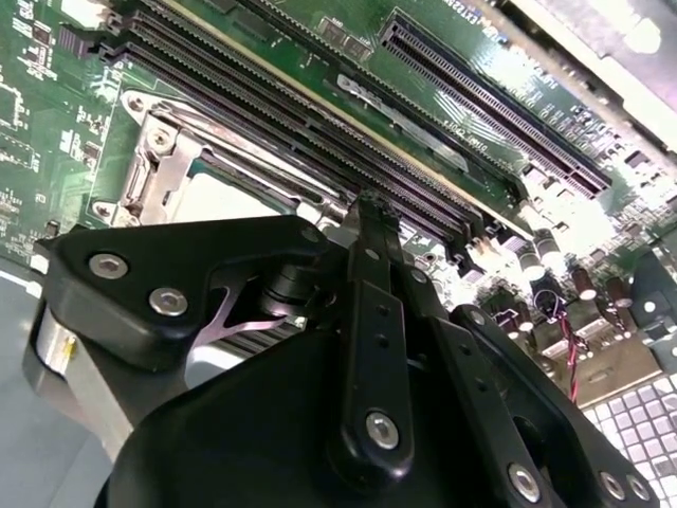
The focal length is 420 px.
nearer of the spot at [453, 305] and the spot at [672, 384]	the spot at [672, 384]
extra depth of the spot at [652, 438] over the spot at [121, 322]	8.5 cm
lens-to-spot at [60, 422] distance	17.7 cm
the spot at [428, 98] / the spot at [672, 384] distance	13.6 cm
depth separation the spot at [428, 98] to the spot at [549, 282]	4.1 cm
